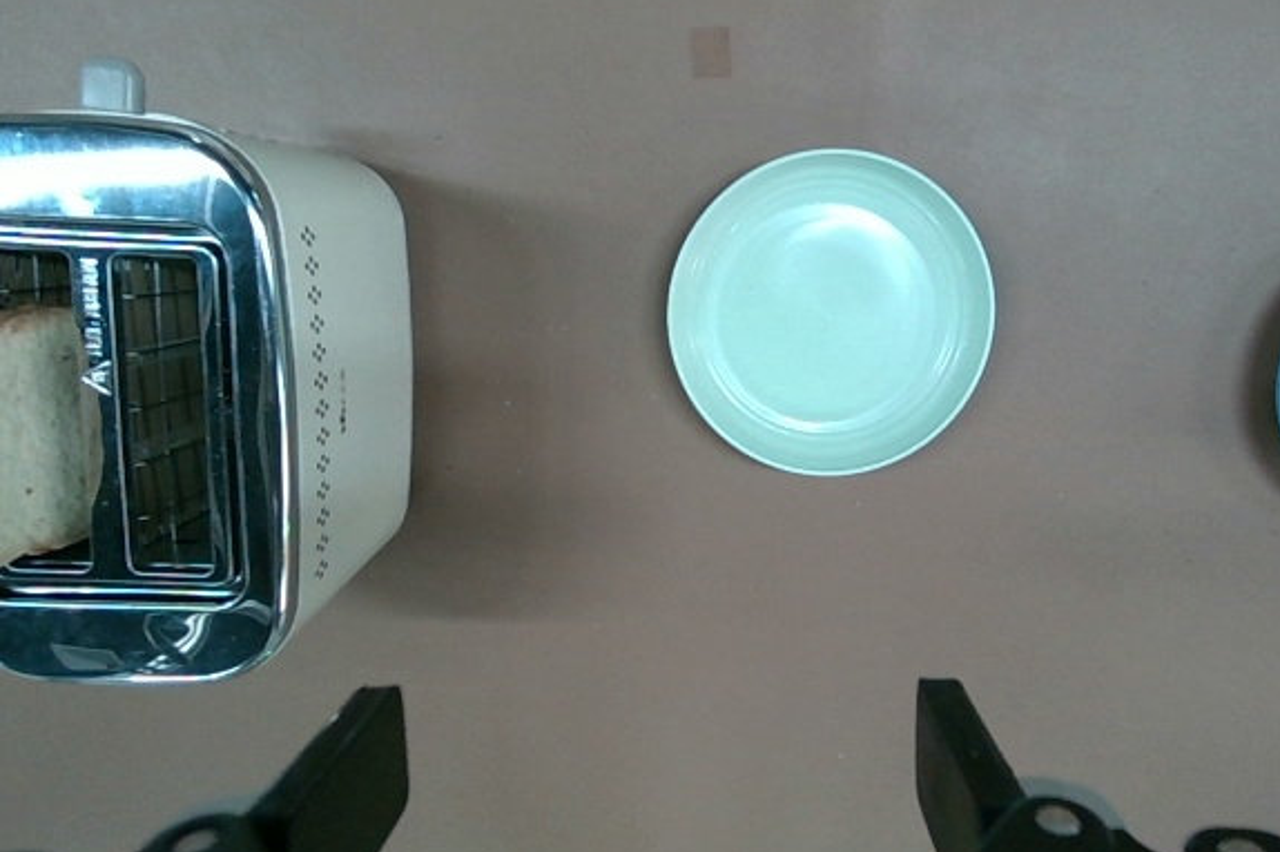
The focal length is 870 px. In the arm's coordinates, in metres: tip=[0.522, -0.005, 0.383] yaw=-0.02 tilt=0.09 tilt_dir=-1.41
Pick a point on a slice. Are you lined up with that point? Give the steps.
Slice: pixel (52, 456)
Spot straight below the gripper: (693, 368)
Error right in the image ~ -0.272 m
Error up in the image ~ -0.002 m
Image right, in the arm's axes = (cos(yaw), sin(yaw)) = (cos(-0.02), sin(-0.02)) = (1.000, -0.020)
Image up, in the arm's axes = (-sin(yaw), cos(yaw)) = (0.020, 1.000)
Move = error right * image right + error up * image up = -0.272 * (1.000, -0.020) + (-0.002) * (0.020, 1.000) = (-0.272, 0.003) m
New position = tip + move = (0.522, -0.005) + (-0.272, 0.003) = (0.250, -0.002) m
Distance to move = sqrt((-0.272)**2 + 0.003**2) = 0.272 m
Lined up (within 0.02 m)? 0.272 >= 0.02, so no
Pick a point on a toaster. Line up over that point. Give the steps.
Toaster: pixel (226, 266)
Spot straight below the gripper: (693, 368)
Error right in the image ~ -0.189 m
Error up in the image ~ 0.075 m
Image right, in the arm's axes = (cos(yaw), sin(yaw)) = (cos(-0.02), sin(-0.02)) = (1.000, -0.020)
Image up, in the arm's axes = (-sin(yaw), cos(yaw)) = (0.020, 1.000)
Move = error right * image right + error up * image up = -0.189 * (1.000, -0.020) + 0.075 * (0.020, 1.000) = (-0.188, 0.079) m
New position = tip + move = (0.522, -0.005) + (-0.188, 0.079) = (0.334, 0.074) m
Distance to move = sqrt((-0.188)**2 + 0.079**2) = 0.204 m
Lined up before the move (within 0.02 m)? 0.204 >= 0.02, so no
